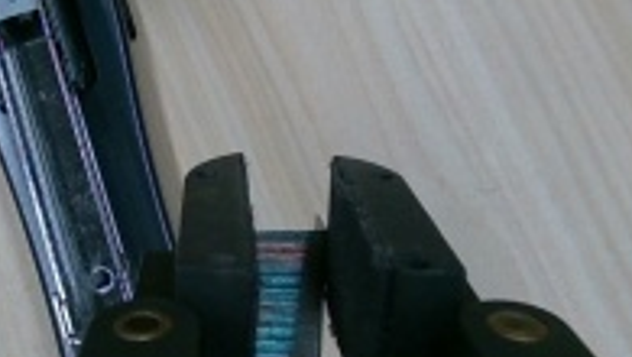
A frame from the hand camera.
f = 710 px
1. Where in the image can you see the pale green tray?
pale green tray not found
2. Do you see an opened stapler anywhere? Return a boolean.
true
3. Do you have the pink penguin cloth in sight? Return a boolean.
false
